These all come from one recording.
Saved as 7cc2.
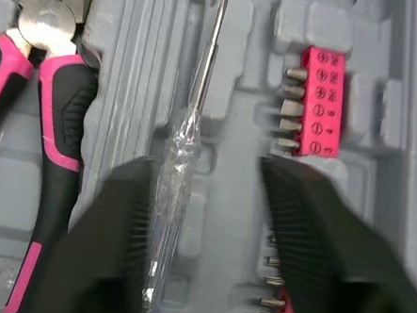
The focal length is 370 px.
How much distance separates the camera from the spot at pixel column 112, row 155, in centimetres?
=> Looks like 13.6 cm.
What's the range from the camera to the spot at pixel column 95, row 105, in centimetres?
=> Maybe 13.9 cm.
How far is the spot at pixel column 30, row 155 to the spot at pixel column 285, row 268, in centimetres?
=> About 10.2 cm apart.
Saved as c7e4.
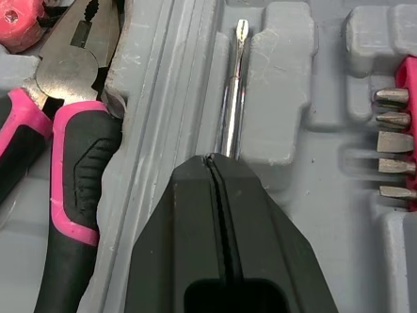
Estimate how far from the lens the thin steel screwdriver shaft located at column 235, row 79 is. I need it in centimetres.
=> About 11.7 cm.
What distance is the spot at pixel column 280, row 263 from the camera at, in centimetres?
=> About 6.2 cm from the camera.
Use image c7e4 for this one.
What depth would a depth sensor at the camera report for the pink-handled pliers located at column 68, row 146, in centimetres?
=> 10.7 cm.
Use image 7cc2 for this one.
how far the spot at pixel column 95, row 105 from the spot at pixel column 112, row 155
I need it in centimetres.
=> Close to 2.1 cm.
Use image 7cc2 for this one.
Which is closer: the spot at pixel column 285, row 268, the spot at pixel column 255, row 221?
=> The nearer one is the spot at pixel column 285, row 268.
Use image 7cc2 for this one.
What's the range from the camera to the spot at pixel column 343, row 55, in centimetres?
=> Around 15.7 cm.
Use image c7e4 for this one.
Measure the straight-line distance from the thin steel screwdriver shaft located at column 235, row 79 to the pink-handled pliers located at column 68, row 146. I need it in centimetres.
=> Roughly 5.5 cm in a straight line.
